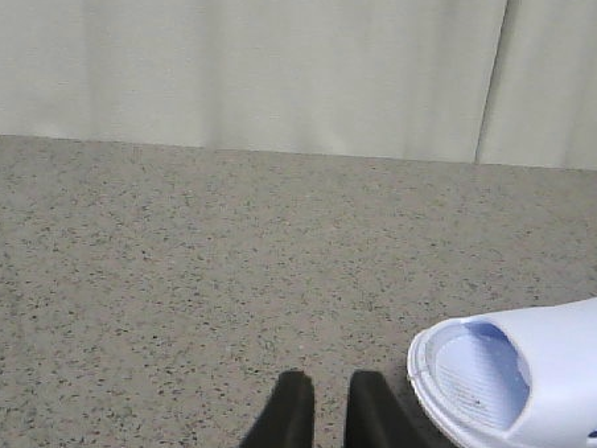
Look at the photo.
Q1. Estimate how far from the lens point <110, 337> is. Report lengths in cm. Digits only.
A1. 35.9

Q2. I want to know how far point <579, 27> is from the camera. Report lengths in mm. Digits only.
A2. 554

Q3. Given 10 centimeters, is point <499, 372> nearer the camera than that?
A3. No.

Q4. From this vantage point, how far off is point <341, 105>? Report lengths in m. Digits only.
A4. 0.587

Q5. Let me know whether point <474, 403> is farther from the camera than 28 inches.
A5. No.

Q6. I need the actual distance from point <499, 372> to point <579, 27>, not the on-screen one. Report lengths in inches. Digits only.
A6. 14.2

